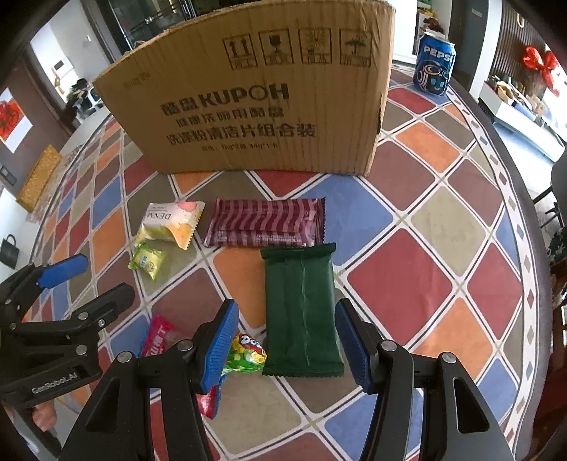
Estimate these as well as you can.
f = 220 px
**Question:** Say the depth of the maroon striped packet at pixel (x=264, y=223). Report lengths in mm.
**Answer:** It's about 165 mm away.

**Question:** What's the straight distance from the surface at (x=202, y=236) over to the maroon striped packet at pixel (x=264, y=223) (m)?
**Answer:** Close to 0.059 m.

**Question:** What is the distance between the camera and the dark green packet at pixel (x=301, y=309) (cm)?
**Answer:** Around 13.5 cm.

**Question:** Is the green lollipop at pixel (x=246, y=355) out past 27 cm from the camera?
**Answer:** No

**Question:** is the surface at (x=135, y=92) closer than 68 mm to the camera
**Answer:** No

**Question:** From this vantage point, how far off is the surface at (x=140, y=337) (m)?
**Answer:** About 0.150 m.

